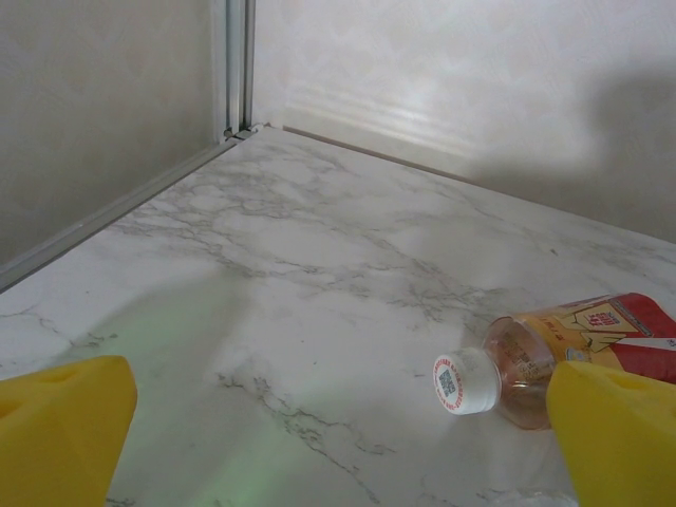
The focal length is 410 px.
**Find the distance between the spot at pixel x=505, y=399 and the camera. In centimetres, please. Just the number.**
21.7

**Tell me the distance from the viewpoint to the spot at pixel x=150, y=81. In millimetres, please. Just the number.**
401

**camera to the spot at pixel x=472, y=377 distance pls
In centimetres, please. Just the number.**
19.0

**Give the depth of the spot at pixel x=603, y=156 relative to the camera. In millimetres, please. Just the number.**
427

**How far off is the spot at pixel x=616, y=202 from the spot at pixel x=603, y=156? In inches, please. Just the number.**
2.2

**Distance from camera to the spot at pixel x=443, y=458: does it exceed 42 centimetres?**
no

